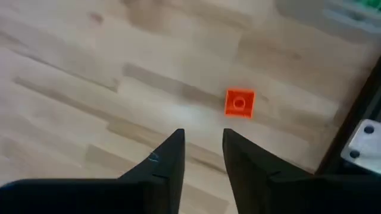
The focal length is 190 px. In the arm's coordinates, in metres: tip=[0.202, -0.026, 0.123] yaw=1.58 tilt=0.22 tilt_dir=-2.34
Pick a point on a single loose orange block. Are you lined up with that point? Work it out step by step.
Single loose orange block: pixel (239, 102)
Going straight down, the gripper lands at: (215, 97)
Error right in the picture ≈ 0.028 m
Error up in the picture ≈ 0.000 m
Picture right, in the arm's axes = (cos(yaw), sin(yaw)) = (cos(1.58), sin(1.58)) = (-0.009, 1.000)
Picture up, in the arm's axes = (-sin(yaw), cos(yaw)) = (-1.000, -0.009)
Move = error right · picture right + error up · picture up = 0.028 · (-0.009, 1.000) + 0.000 · (-1.000, -0.009) = (0.000, 0.028) m
New position = tip + move = (0.202, -0.026) + (0.000, 0.028) = (0.202, 0.002) m
Length of the move = √(0.000² + 0.028²) = 0.028 m
Lined up (within 0.02 m)? 0.028 ≥ 0.02, so no
